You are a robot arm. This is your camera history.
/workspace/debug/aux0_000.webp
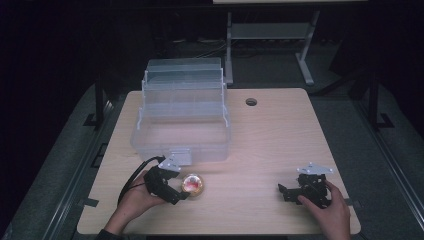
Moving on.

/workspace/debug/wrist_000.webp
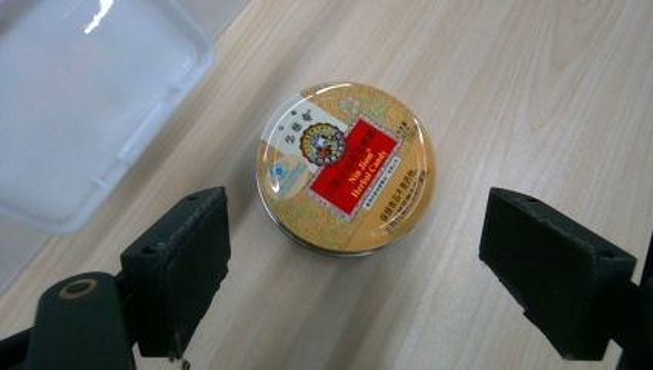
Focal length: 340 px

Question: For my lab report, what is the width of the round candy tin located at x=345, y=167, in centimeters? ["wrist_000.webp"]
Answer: 6.9 centimetres

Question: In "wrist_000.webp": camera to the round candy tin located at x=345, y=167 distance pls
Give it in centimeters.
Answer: 12.9 centimetres

